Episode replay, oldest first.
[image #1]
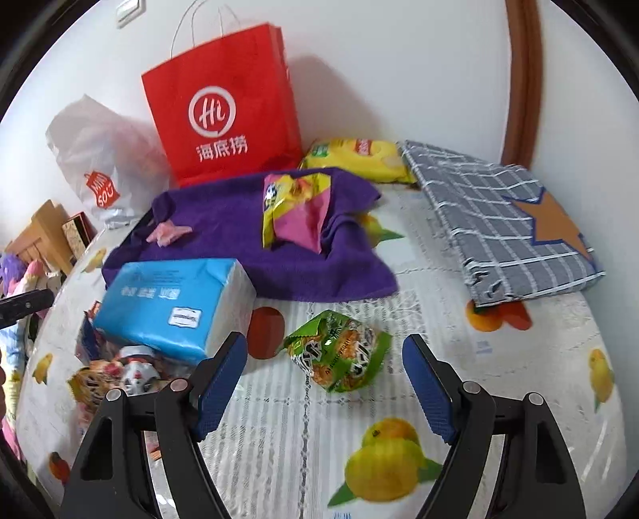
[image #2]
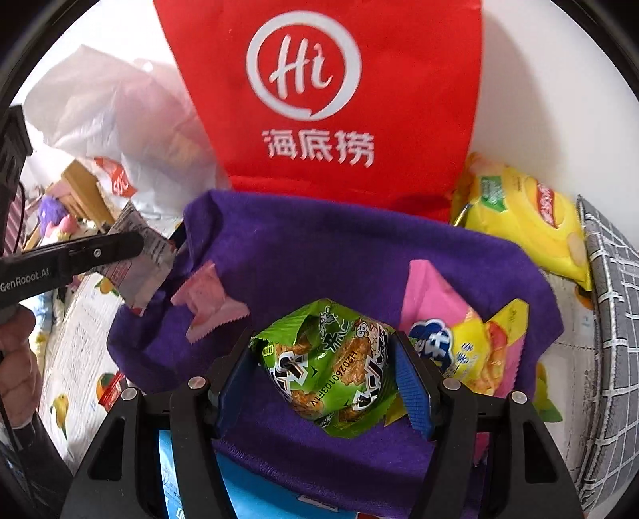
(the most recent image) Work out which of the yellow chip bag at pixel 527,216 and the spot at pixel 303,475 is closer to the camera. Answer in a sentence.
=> Between the yellow chip bag at pixel 527,216 and the spot at pixel 303,475, the one that comes first in depth is the spot at pixel 303,475.
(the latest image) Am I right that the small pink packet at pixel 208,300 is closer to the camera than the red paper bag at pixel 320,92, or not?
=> No.
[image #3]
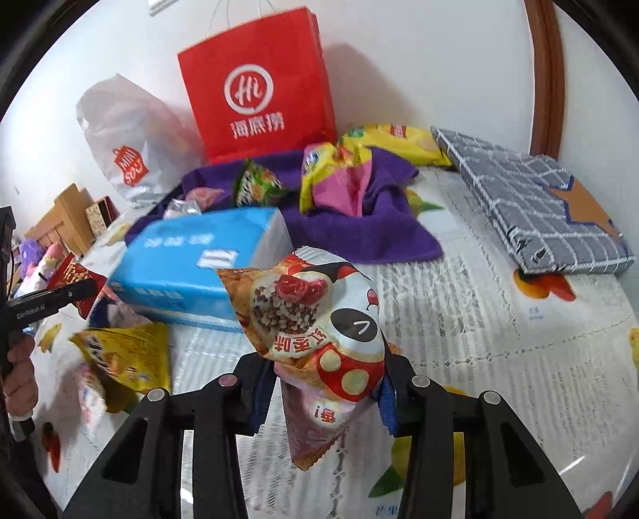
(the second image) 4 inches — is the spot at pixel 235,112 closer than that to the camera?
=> No.
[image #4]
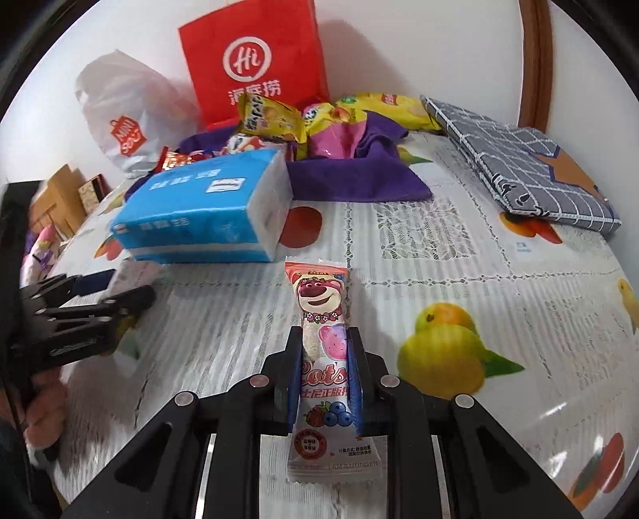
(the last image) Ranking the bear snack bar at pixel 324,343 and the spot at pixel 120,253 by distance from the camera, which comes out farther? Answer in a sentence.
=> Between the bear snack bar at pixel 324,343 and the spot at pixel 120,253, the greater distance from the camera belongs to the spot at pixel 120,253.
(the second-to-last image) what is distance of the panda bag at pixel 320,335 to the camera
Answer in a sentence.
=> The camera sees the panda bag at pixel 320,335 at a depth of 3.2 inches.
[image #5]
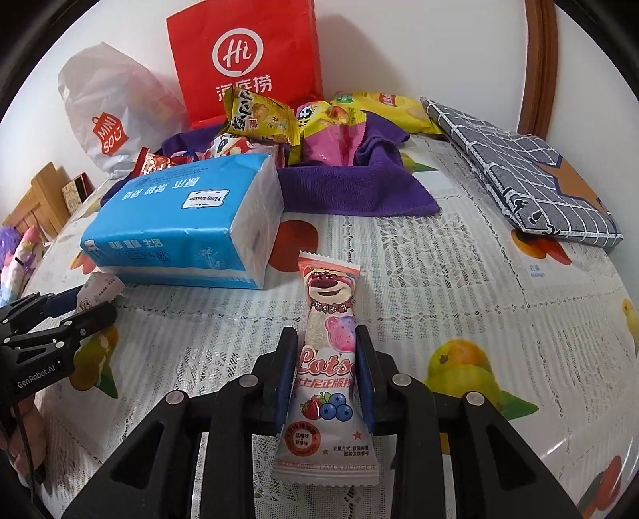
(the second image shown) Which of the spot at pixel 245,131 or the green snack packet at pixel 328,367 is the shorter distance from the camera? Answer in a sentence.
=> Of the spot at pixel 245,131 and the green snack packet at pixel 328,367, the camera is closer to the green snack packet at pixel 328,367.
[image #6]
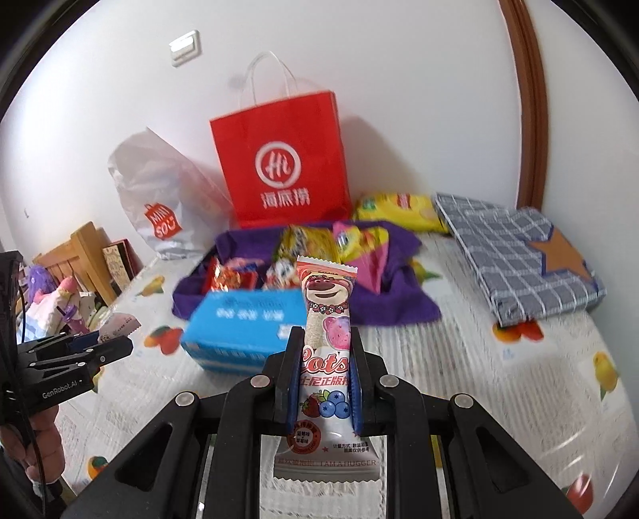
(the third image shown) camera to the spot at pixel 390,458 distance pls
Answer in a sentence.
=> The depth at the spot at pixel 390,458 is 3.9 inches.
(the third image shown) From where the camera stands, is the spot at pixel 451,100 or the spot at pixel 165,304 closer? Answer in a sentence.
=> Of the spot at pixel 165,304 and the spot at pixel 451,100, the one nearer the lens is the spot at pixel 165,304.
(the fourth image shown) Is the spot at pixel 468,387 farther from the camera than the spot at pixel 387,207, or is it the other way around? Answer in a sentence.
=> Of the spot at pixel 468,387 and the spot at pixel 387,207, the camera is farther from the spot at pixel 387,207.
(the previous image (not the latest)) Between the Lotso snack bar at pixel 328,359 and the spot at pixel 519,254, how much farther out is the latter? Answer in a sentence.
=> The distance from the camera to the spot at pixel 519,254 exceeds that to the Lotso snack bar at pixel 328,359 by 2.2 inches.
